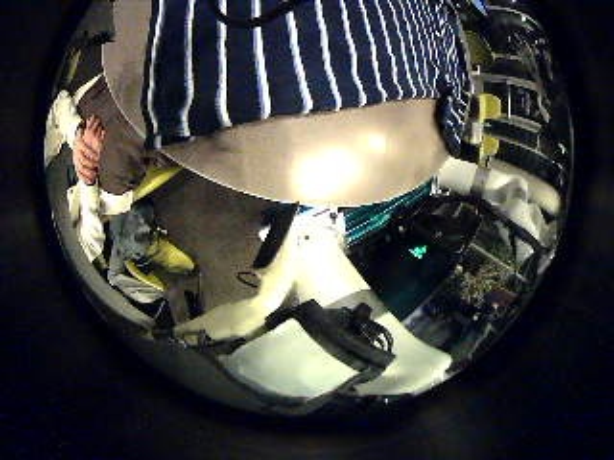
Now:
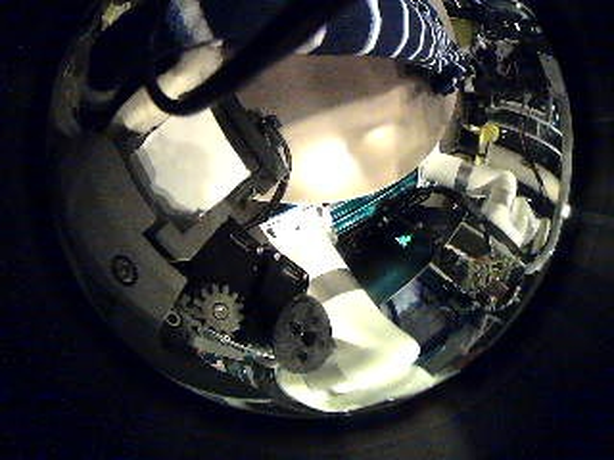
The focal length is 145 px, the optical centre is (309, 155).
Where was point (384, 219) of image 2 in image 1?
[400, 228]
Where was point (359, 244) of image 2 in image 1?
[374, 255]
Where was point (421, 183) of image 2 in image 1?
[434, 191]
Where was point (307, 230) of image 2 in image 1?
[319, 241]
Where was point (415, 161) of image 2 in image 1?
[438, 164]
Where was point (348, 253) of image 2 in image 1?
[357, 267]
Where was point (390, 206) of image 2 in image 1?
[405, 213]
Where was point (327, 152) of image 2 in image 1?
[360, 137]
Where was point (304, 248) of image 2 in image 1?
[315, 263]
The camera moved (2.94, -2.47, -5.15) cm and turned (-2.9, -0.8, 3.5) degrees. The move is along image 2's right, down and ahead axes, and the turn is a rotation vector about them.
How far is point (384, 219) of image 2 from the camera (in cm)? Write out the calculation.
Same point in image 1: (400, 228)
Lens distortion: too large to triangulate
Depth by eye ≈ 33.5 cm
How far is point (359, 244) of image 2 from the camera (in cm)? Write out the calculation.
Same point in image 1: (374, 255)
Lens distortion: too large to triangulate
Depth by eye ≈ 36.0 cm
